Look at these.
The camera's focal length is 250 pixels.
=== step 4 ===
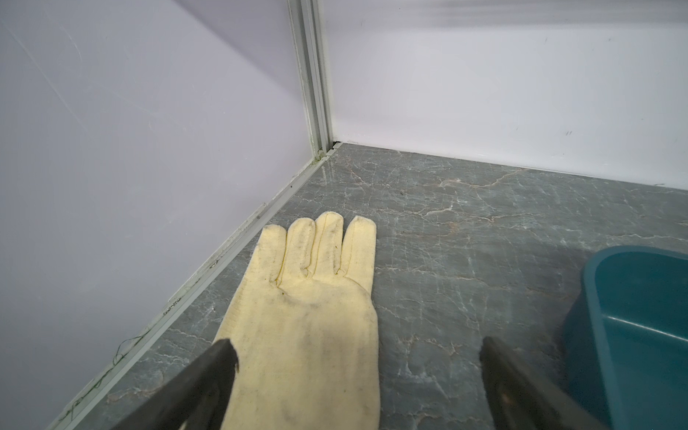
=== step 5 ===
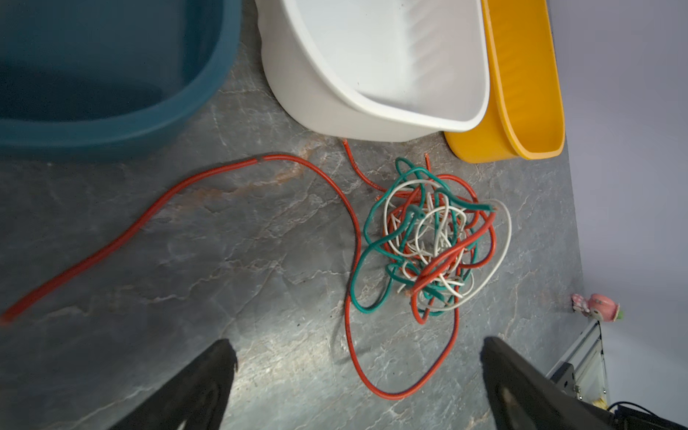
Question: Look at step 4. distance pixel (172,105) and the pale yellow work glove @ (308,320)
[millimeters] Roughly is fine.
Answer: Somewhere around 245 mm.

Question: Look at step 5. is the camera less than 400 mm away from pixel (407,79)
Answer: yes

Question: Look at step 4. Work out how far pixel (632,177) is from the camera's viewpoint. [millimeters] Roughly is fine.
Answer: Approximately 328 mm.

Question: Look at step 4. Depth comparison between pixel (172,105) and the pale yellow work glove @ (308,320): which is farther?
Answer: Pixel (172,105) is the farther one.

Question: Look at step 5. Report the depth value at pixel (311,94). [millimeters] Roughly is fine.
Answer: The depth is 123 mm.

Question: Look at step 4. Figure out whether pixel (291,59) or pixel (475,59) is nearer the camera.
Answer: Pixel (475,59), by the look of it.

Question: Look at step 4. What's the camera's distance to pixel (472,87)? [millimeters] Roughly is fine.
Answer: I'd estimate 364 mm.

